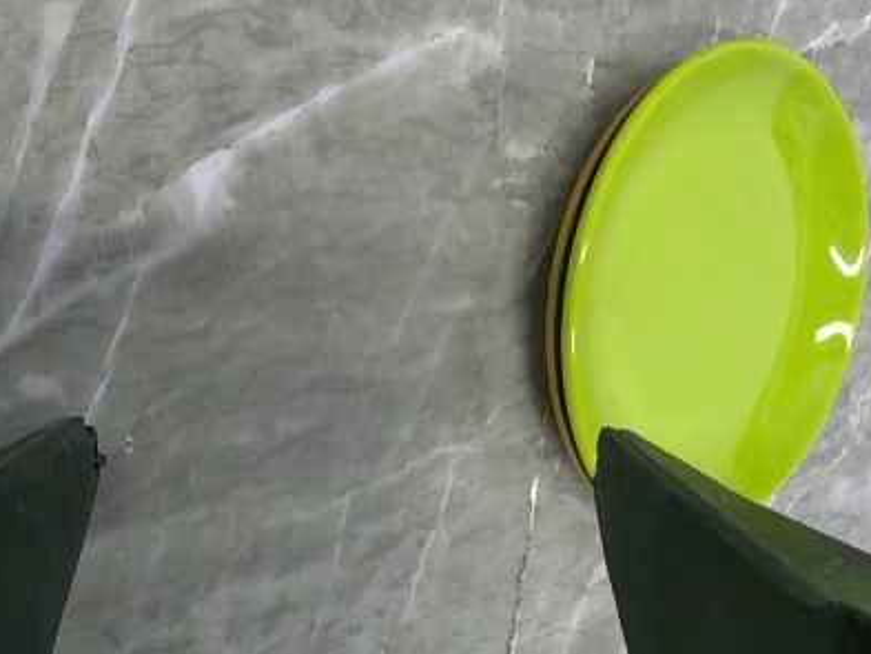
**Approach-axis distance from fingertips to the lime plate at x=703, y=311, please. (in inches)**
4.1 inches.

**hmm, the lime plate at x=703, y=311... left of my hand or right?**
Right.

